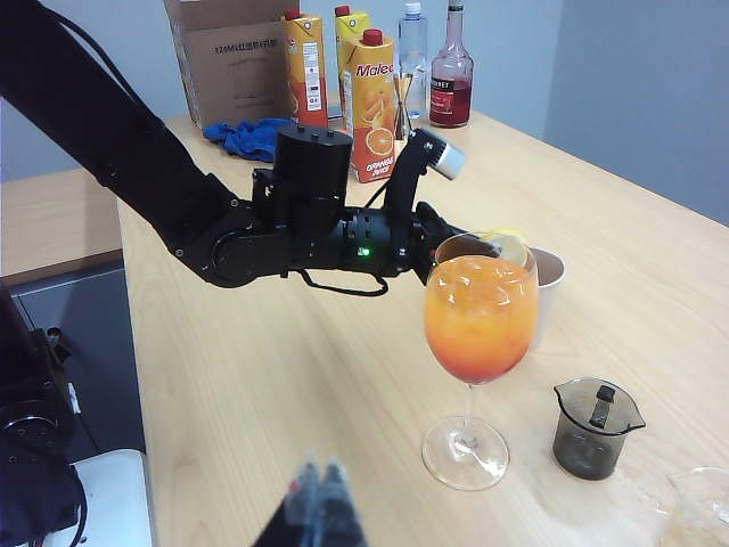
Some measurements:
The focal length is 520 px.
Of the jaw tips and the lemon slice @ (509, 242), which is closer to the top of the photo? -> the lemon slice @ (509, 242)
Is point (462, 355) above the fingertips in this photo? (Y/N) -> Y
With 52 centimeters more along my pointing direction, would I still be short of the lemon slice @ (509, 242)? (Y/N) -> N
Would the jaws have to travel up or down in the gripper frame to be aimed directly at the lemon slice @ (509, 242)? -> down
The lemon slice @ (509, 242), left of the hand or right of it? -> right
